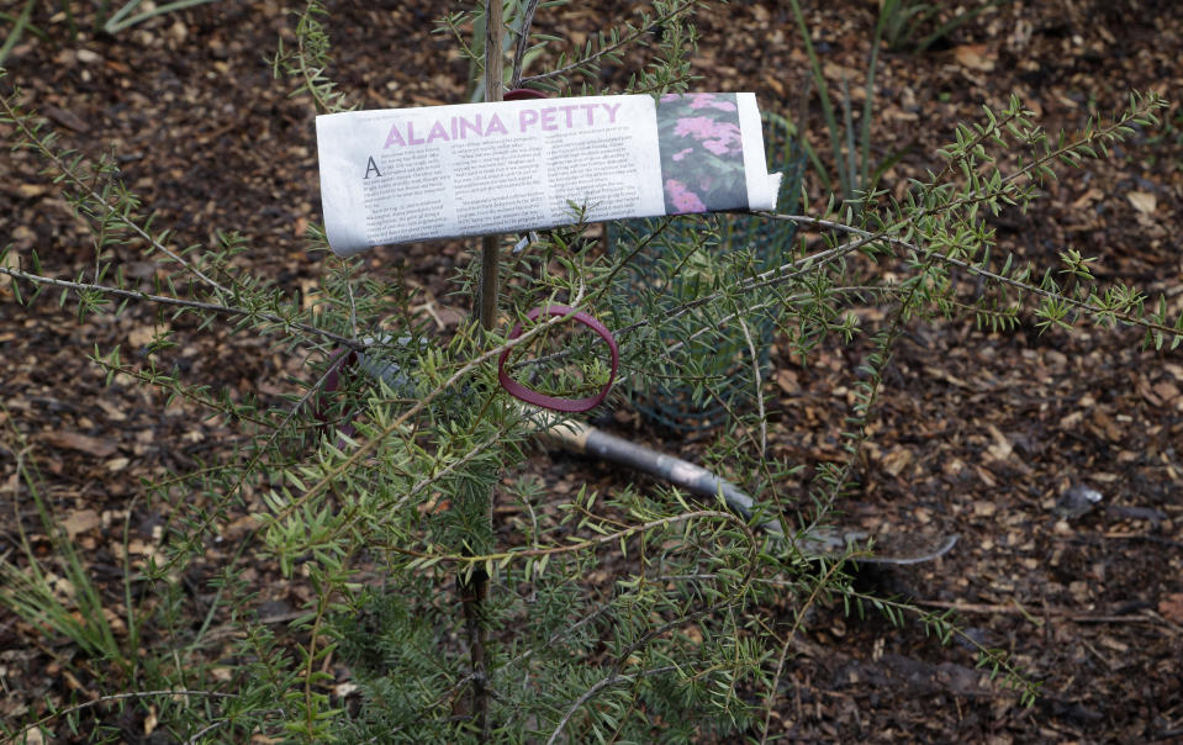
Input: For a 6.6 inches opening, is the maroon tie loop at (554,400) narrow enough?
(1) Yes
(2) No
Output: (1)
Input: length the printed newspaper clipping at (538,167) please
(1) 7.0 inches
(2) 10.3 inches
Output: (2)
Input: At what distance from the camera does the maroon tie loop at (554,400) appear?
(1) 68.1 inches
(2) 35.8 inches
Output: (2)
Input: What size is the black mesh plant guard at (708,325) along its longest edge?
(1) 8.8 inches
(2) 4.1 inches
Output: (1)
